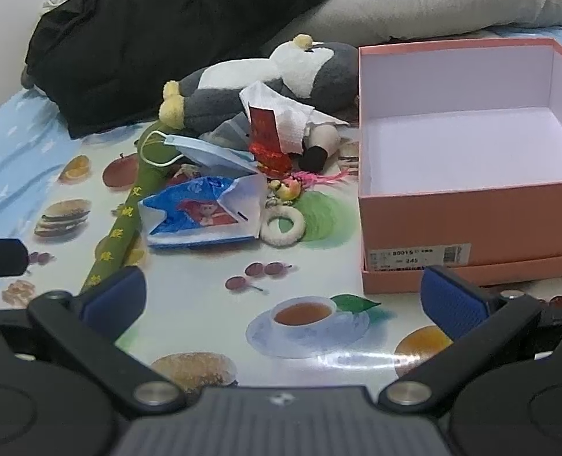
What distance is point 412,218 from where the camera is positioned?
0.337m

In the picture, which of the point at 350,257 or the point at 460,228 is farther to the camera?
the point at 350,257

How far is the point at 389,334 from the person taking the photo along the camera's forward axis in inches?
14.64

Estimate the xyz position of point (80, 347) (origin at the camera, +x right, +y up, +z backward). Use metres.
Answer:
(-0.035, -0.022, -0.068)

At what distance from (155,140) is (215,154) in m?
0.144

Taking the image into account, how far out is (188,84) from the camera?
0.657 metres

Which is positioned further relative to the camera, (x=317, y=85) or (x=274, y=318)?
(x=317, y=85)

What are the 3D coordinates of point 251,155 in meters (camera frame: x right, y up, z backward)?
(-0.040, 0.097, -0.576)

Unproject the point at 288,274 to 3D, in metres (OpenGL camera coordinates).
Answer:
(0.008, -0.048, -0.449)

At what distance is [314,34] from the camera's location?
2.466 feet

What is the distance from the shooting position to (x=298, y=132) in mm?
547

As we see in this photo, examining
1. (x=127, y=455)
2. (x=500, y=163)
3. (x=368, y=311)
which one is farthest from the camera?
(x=500, y=163)

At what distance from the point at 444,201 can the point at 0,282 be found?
55.5 cm

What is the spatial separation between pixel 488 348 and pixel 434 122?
59.3 cm

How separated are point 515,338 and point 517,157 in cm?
52.0

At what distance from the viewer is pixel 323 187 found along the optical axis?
54.6cm

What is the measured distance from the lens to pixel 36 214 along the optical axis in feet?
2.001

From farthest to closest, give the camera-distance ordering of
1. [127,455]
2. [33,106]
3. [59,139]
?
[33,106]
[59,139]
[127,455]

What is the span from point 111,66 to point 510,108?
2.327 ft

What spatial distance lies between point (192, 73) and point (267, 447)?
767mm

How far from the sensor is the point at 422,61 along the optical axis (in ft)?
1.840

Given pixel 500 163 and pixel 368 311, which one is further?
pixel 500 163

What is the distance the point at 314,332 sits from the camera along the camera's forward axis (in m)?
0.389
